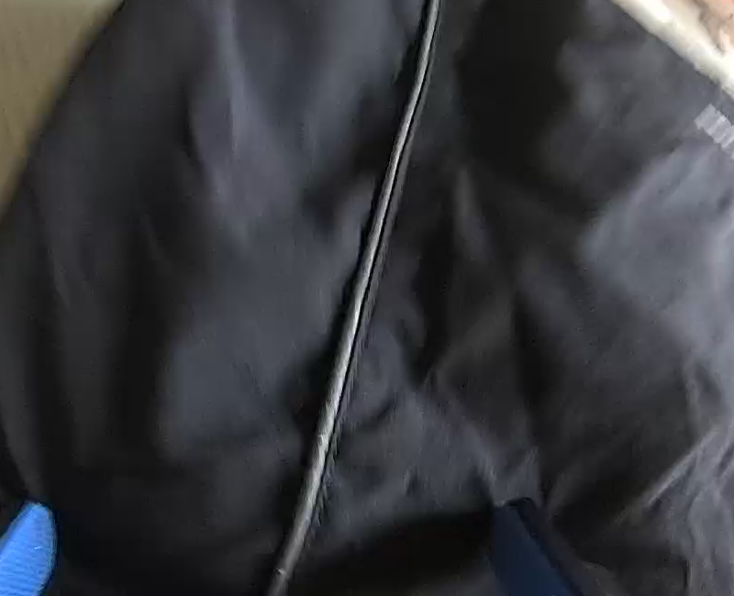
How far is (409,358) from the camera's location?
4.62 inches

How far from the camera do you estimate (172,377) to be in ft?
0.328

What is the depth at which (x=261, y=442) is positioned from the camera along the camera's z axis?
0.103m

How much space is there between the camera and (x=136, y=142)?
0.113 meters

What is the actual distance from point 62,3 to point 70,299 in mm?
220

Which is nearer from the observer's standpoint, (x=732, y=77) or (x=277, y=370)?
(x=277, y=370)

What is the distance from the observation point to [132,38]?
11.8cm

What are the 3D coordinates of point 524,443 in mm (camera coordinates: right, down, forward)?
(35, 31, 118)

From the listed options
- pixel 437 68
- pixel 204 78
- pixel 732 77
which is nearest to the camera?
pixel 204 78

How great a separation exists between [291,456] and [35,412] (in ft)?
0.172

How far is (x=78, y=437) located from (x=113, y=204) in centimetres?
4.9

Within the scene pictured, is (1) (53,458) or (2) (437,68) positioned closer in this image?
(1) (53,458)

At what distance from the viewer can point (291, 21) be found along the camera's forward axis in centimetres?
13.1

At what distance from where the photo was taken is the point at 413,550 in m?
0.106

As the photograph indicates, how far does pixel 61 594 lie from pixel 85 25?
0.826 ft

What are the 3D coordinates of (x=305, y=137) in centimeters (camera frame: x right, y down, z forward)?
(-1.3, -3.7, 12.5)

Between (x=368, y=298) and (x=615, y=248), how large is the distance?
6.3 centimetres

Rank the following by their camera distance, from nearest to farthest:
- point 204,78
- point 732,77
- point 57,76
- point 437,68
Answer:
point 204,78 < point 437,68 < point 57,76 < point 732,77

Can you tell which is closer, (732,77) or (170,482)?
(170,482)

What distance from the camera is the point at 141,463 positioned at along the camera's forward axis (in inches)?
3.84

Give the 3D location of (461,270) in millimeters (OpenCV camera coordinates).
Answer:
(21, -6, 123)

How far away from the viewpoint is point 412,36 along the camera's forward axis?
151mm

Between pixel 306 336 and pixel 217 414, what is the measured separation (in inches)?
0.91
